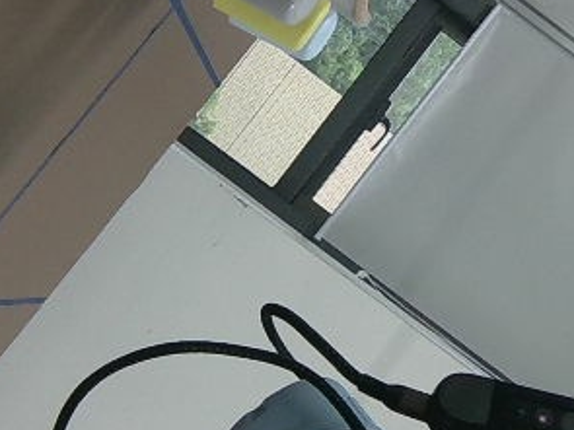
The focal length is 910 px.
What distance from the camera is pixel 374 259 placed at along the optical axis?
8.772 feet

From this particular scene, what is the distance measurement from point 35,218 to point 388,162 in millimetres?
1718

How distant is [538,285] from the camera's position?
104.08 inches

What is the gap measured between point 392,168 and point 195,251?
0.651m

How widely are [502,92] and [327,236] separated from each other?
2.234 ft

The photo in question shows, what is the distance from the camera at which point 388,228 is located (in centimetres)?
267.3

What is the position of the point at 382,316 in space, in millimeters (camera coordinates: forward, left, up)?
(2390, -252, -269)

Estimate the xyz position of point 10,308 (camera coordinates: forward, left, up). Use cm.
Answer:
(122.3, 34.9, -11.9)

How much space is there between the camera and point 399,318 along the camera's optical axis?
2.387 m

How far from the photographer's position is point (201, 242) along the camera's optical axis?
7.895 feet

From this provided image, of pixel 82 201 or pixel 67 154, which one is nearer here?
pixel 67 154

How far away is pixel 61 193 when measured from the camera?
1.080 metres

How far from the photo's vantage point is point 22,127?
0.863 metres

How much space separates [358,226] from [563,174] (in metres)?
0.638

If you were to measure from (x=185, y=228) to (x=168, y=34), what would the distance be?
141.3cm

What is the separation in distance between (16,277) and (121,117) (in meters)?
0.243

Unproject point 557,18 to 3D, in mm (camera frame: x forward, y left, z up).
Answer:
(1342, -412, 302)

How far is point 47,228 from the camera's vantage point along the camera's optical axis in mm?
1128

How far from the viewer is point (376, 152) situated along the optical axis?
2.790 m
